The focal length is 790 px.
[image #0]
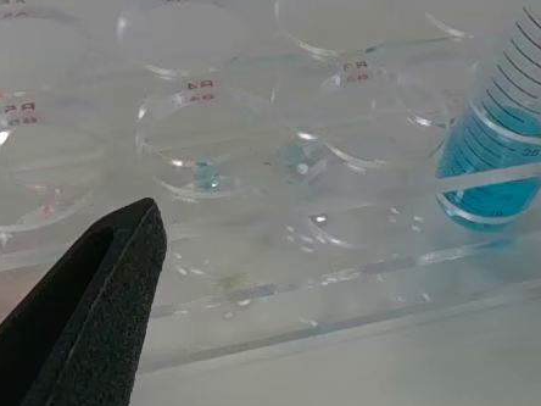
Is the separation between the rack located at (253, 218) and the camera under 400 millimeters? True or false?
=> true
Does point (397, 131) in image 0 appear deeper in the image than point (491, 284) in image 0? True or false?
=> true
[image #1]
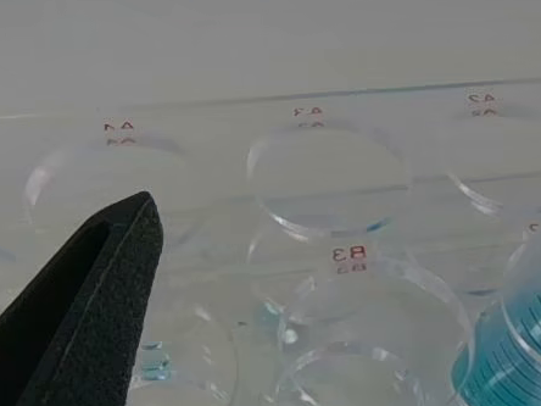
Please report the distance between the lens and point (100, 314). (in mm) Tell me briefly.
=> Point (100, 314) is at a depth of 98 millimeters.
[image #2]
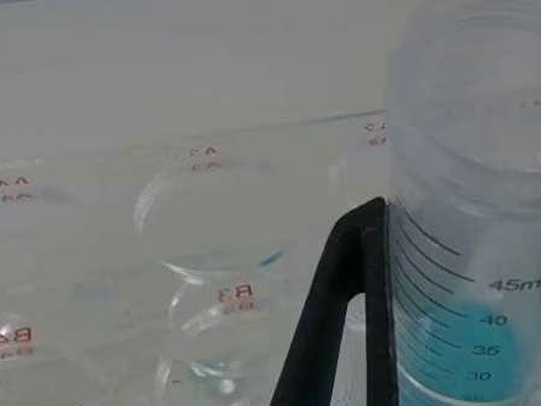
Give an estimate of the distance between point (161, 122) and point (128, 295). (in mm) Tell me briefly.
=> Measured in 3D, the distance from point (161, 122) to point (128, 295) is 77 millimeters.
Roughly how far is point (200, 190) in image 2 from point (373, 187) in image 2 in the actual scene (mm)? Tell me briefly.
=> Point (200, 190) in image 2 and point (373, 187) in image 2 are 57 millimeters apart.
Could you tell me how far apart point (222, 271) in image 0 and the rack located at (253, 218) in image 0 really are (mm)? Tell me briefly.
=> Straight-line distance, point (222, 271) in image 0 to the rack located at (253, 218) in image 0: 20 millimeters.
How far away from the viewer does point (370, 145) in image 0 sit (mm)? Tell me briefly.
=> The z-distance from the camera to point (370, 145) in image 0 is 274 millimeters.
